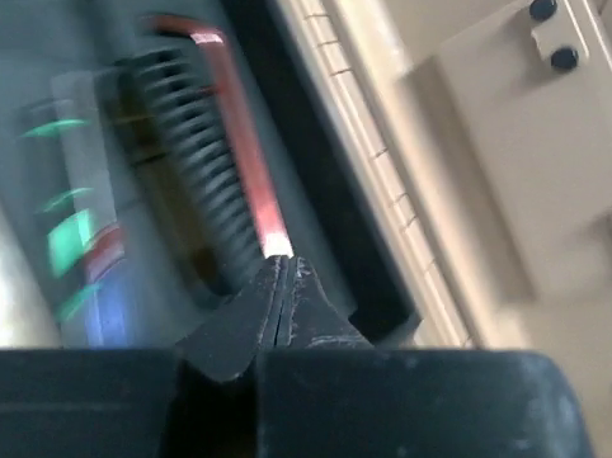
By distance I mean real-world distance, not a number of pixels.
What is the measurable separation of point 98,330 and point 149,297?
31 mm

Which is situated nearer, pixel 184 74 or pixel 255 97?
pixel 184 74

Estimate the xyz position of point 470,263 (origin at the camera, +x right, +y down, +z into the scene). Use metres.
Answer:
(0.112, 0.023, 0.341)

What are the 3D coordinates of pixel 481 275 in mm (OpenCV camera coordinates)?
(122, 32, 345)

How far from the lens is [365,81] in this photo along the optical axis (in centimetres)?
32.7

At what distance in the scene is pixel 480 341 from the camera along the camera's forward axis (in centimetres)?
33.8

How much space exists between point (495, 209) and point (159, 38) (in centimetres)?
23.5

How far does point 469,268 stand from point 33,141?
10.76 inches

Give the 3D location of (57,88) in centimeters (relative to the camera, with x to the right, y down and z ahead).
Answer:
(-13.1, -7.4, 26.0)

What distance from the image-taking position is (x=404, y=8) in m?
0.332

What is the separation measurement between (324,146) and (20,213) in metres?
0.181

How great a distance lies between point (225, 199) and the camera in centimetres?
25.2

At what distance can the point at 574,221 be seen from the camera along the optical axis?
0.952ft

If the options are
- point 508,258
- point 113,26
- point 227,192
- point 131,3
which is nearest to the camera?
point 227,192

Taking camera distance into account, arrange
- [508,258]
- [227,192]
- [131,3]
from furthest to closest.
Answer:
[508,258], [131,3], [227,192]

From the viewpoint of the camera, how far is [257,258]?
0.257 meters

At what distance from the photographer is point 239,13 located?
335mm

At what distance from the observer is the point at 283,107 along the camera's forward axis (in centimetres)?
33.8

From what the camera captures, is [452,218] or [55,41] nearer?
[55,41]

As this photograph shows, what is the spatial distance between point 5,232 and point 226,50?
0.161 metres

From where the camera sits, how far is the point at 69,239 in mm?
246

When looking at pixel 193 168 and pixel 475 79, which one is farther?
pixel 475 79

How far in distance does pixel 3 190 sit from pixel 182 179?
84 millimetres
